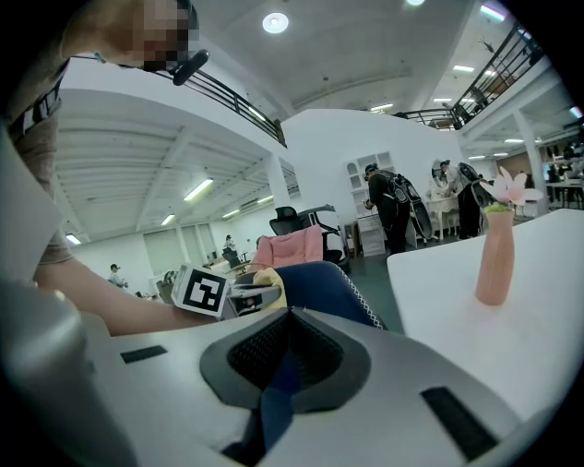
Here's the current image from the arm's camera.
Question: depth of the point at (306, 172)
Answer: 3.07m

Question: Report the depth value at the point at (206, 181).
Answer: 2.44m

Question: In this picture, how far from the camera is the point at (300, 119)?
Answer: 2.95m

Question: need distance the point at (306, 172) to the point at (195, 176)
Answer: 2.53m

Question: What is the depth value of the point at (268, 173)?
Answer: 2.55m

